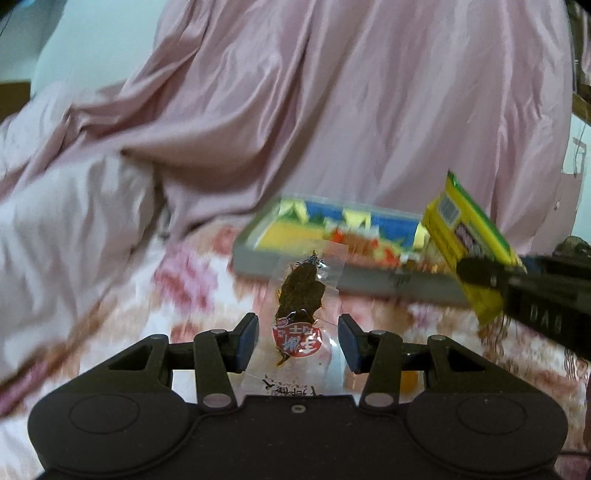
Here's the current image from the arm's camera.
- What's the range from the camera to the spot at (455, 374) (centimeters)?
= 6.4
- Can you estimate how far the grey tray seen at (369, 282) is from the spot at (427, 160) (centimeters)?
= 41.1
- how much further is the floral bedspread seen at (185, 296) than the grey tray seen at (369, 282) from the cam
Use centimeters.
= 4.4
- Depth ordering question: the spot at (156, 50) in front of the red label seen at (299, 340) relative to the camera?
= Nope.
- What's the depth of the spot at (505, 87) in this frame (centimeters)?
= 49.1
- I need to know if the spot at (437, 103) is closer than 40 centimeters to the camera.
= Nope.
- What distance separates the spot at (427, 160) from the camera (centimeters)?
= 54.7
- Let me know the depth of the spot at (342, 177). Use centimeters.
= 60.0
